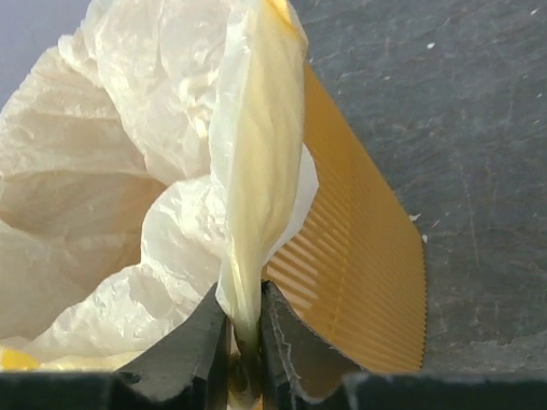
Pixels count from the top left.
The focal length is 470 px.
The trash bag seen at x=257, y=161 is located 0.043 m from the end effector's fingertips.
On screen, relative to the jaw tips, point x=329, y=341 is lower.
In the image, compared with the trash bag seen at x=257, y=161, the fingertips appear lower.
